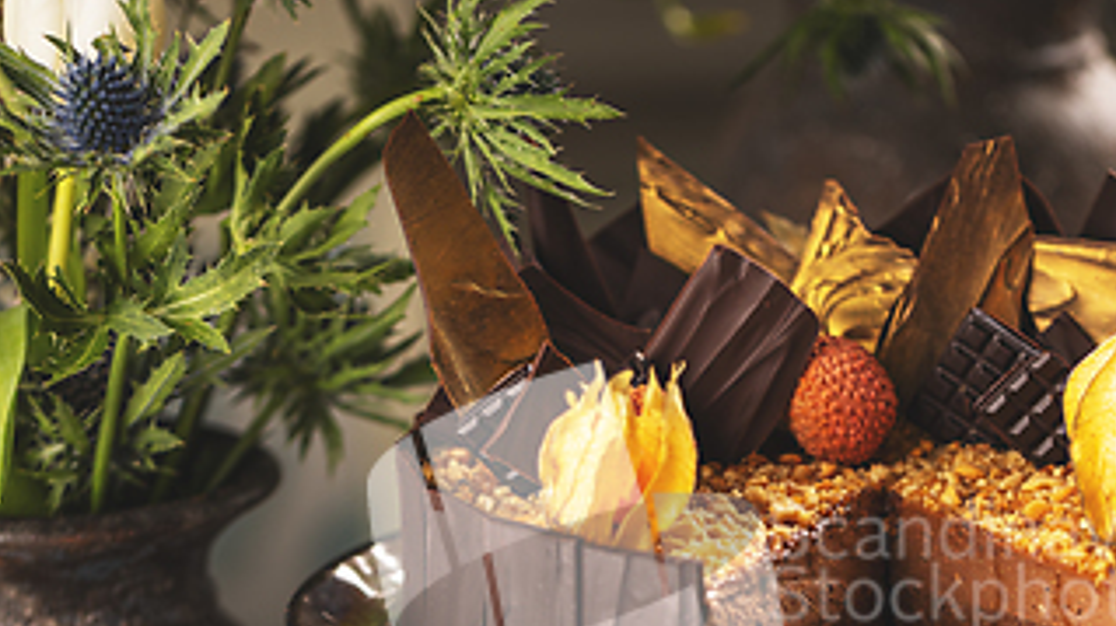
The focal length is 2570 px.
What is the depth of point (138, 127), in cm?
58.1
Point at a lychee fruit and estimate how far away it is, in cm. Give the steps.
Location: (841, 403)
Edge pixels: (841, 463), (844, 340)
Size in pixels = sqrt((844 - 841)**2 + (463 - 340)**2) = 123 px
Actual size ~ 3.1 cm
Depth = focal length * actual size / size in pixels = 2570 * 3.1 / 123 = 64.8 cm
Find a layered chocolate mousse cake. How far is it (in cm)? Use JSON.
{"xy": [844, 470], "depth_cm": 66.5}
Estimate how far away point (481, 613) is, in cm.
59.5
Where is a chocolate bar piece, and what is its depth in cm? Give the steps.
Location: (998, 389)
Edge pixels: (935, 368), (1061, 417)
Size in pixels = sqrt((1061 - 935)**2 + (417 - 368)**2) = 135 px
Actual size ~ 3.4 cm
Depth = focal length * actual size / size in pixels = 2570 * 3.4 / 135 = 64.7 cm
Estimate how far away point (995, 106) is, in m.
0.844
